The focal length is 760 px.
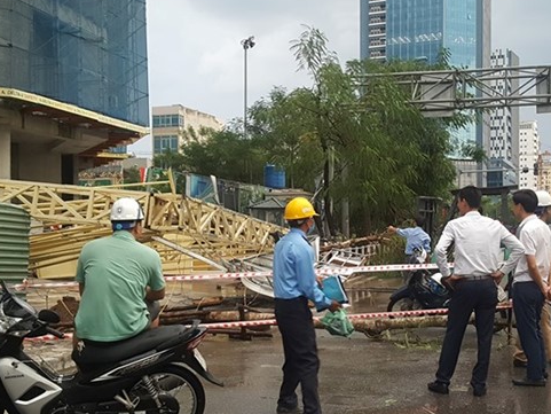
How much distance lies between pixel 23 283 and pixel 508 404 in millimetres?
6840

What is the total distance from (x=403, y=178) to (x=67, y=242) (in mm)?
13953

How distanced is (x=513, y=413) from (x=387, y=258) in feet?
51.1

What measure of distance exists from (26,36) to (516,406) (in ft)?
77.0

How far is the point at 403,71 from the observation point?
91.8 ft

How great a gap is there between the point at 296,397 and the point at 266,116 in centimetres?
1916

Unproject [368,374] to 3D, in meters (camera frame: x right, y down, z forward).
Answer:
(0.94, 1.70, 7.65)

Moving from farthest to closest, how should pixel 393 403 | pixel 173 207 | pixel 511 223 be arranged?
pixel 511 223 > pixel 173 207 > pixel 393 403

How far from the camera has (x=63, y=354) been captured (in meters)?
8.60

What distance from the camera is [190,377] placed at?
17.8ft

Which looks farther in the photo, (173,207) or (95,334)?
(173,207)

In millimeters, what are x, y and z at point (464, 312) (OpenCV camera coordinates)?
(1610, 900, 6355)

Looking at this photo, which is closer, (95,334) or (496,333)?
(95,334)

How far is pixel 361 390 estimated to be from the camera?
698 centimetres

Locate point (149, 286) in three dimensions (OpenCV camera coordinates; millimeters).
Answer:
(-866, 549, 5395)

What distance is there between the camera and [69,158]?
37.0 m

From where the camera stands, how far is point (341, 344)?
942cm

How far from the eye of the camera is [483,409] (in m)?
6.12

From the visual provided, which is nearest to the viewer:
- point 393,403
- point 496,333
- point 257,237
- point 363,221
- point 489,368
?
point 393,403

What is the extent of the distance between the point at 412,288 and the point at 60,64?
1986 cm

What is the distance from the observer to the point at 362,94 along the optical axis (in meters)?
24.2

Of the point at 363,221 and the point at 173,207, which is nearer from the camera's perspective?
the point at 173,207

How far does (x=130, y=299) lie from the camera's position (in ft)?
17.1
